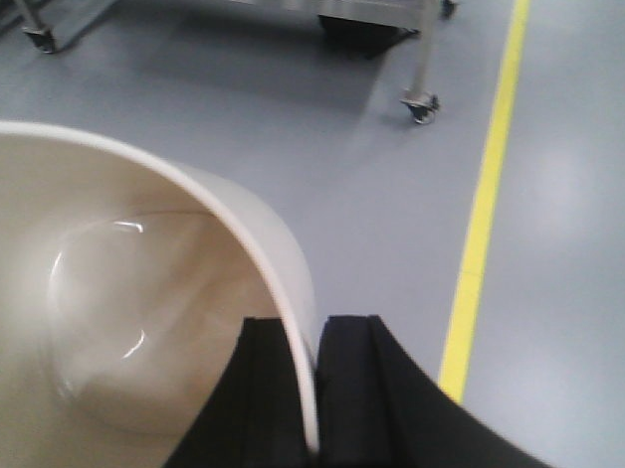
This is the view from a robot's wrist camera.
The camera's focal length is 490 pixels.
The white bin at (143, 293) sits 8 inches from the camera.
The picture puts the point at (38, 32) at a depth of 71 inches.
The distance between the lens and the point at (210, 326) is 8 inches.
